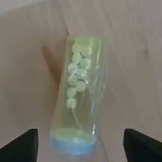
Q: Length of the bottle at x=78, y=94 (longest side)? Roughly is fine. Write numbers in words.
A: Seven centimetres
